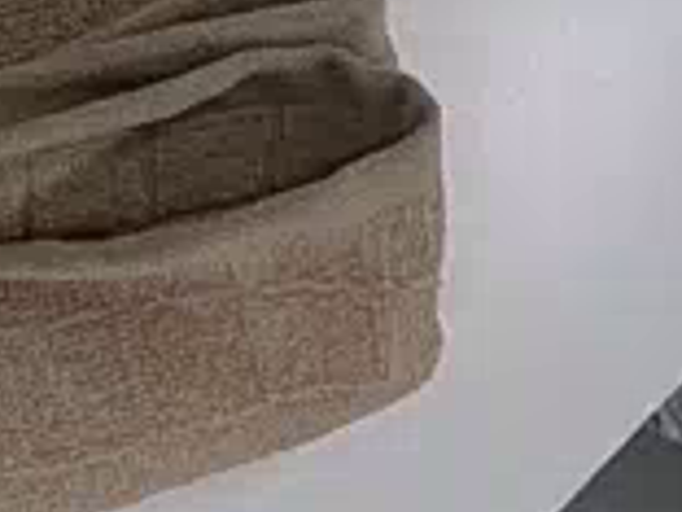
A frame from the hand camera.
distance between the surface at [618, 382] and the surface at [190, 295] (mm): 196
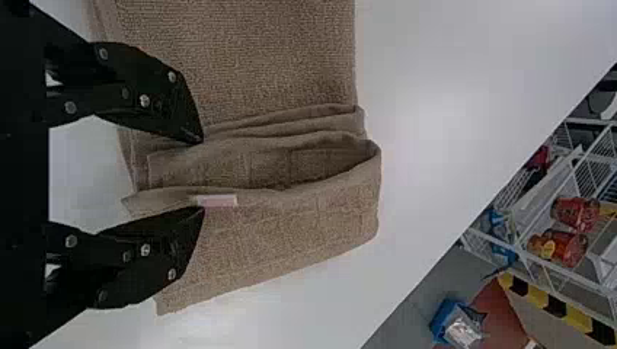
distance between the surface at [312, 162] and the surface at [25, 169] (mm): 176
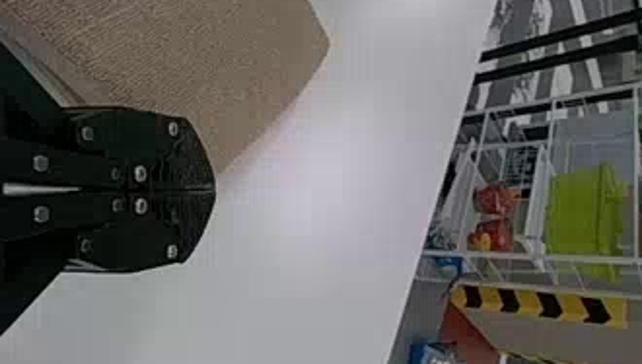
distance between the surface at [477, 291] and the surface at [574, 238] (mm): 940
